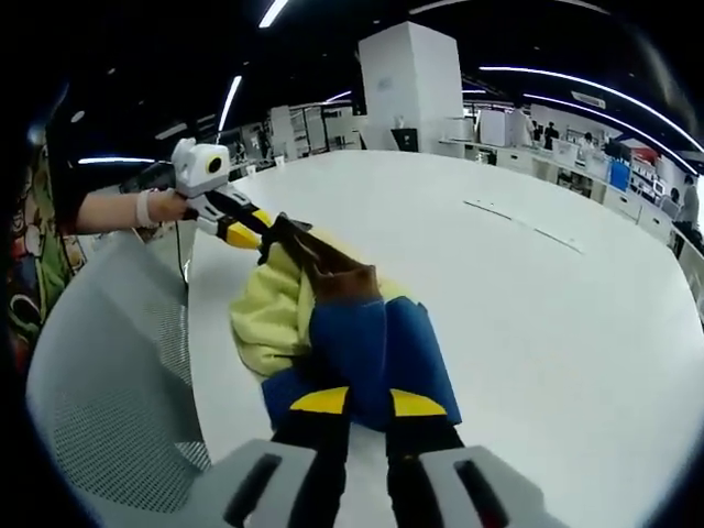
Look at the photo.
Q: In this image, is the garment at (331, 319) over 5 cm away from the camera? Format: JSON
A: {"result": true}
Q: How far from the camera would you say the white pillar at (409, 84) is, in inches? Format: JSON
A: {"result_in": 79.5}
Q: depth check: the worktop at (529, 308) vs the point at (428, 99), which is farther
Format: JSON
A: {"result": "point at (428, 99)"}
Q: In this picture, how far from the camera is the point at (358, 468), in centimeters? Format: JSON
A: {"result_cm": 11.6}
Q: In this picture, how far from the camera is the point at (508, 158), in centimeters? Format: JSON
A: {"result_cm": 168.9}
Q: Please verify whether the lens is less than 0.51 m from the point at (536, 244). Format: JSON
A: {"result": true}
